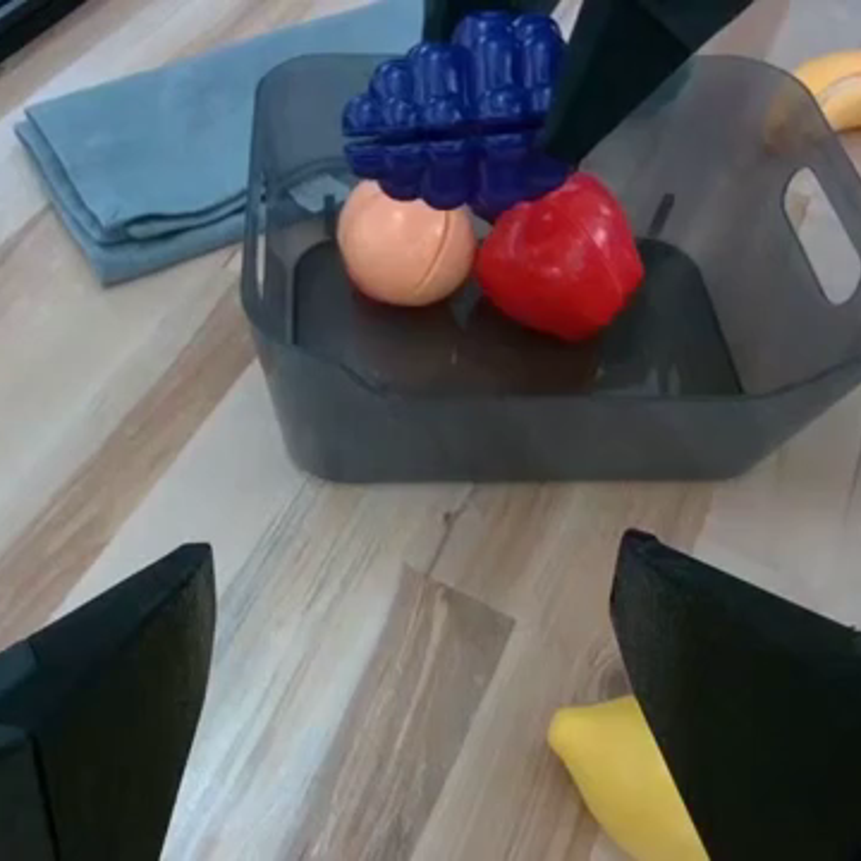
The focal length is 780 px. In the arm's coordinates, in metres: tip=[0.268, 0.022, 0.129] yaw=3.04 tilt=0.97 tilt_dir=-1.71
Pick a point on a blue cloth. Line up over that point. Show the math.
Blue cloth: pixel (147, 147)
Where the gripper would land: (345, 784)
Offset right in the picture: about -0.092 m
Offset up in the picture: about 0.267 m
Picture right, in the arm's axes = (cos(yaw), sin(yaw)) = (cos(3.04), sin(3.04)) = (-0.995, 0.101)
Picture up, in the arm's axes = (-sin(yaw), cos(yaw)) = (-0.101, -0.995)
Move = offset right * picture right + offset up * picture up = -0.092 * (-0.995, 0.101) + 0.267 * (-0.101, -0.995) = (0.065, -0.275) m
Goal = tip + move = (0.268, 0.022) + (0.065, -0.275) = (0.333, -0.253) m
Length of the move = sqrt(0.065^2 + (-0.275)^2) = 0.283 m
Lined up before moving (within 0.02 m)? 0.283 >= 0.02, so no
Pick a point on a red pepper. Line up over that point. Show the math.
Red pepper: pixel (558, 254)
Where the gripper would land: (345, 784)
Offset right in the picture: about 0.072 m
Offset up in the picture: about 0.163 m
Picture right, in the arm's axes = (cos(yaw), sin(yaw)) = (cos(3.04), sin(3.04)) = (-0.995, 0.101)
Picture up, in the arm's axes = (-sin(yaw), cos(yaw)) = (-0.101, -0.995)
Move = offset right * picture right + offset up * picture up = 0.072 * (-0.995, 0.101) + 0.163 * (-0.101, -0.995) = (-0.088, -0.155) m
Goal = tip + move = (0.268, 0.022) + (-0.088, -0.155) = (0.180, -0.133) m
Length of the move = sqrt((-0.088)^2 + (-0.155)^2) = 0.178 m
Lined up before moving (within 0.02 m)? 0.178 >= 0.02, so no
